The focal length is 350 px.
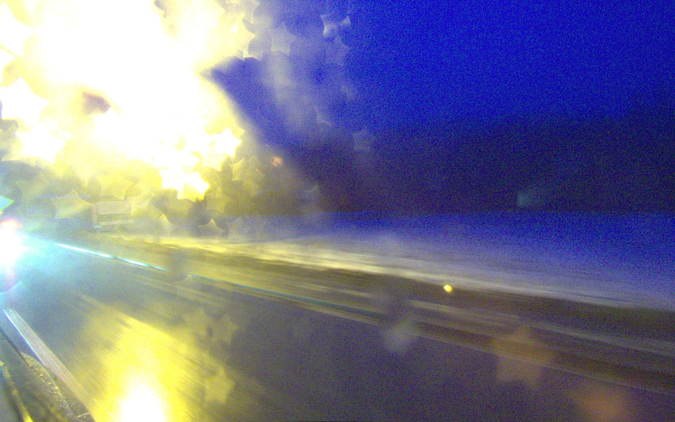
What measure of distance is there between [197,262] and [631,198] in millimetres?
89378

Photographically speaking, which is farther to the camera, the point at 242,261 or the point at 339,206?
the point at 339,206

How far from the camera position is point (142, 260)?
1081 cm

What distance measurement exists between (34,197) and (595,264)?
296 feet

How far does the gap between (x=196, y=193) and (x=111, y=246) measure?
187ft

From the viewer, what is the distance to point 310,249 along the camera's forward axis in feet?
44.8

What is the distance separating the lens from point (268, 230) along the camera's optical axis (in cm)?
2501

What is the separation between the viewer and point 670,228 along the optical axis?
1678 centimetres

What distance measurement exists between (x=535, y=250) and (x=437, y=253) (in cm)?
313

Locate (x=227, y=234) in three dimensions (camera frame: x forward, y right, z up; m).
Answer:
(22.54, -6.70, -1.53)

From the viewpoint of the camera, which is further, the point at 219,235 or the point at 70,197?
the point at 70,197

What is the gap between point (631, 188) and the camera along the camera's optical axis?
70758 millimetres

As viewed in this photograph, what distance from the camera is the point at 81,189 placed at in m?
75.8

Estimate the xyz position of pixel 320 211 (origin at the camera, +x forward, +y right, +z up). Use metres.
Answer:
(66.19, -2.32, -0.28)

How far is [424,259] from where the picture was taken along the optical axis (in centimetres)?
972

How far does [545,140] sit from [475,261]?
84213 mm

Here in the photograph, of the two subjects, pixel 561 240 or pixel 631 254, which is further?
pixel 561 240

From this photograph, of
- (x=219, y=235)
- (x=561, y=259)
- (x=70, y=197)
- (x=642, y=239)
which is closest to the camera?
(x=561, y=259)

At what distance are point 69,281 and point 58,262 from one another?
13.7 feet

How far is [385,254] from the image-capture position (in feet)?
39.3

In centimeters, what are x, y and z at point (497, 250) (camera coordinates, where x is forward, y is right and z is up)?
(1192, 564, -136)

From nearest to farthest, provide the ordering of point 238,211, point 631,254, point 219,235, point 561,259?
point 561,259
point 631,254
point 219,235
point 238,211

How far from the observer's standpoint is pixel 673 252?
10427 millimetres
